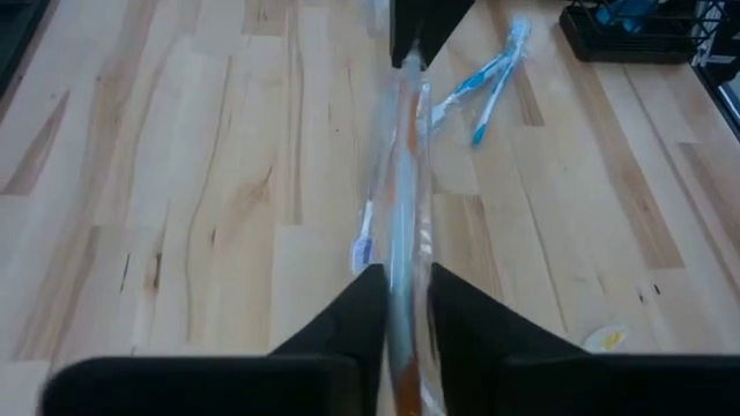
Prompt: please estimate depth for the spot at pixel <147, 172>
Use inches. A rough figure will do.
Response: 12 inches.

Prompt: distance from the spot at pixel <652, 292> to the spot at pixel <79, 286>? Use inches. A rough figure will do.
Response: 17 inches.

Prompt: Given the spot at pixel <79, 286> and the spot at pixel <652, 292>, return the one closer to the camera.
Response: The spot at pixel <79, 286>.

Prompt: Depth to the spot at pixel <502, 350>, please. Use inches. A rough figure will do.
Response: 2 inches.

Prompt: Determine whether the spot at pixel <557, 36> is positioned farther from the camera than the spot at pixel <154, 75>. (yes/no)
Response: Yes.

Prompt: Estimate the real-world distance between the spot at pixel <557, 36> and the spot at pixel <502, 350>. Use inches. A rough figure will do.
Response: 20 inches.

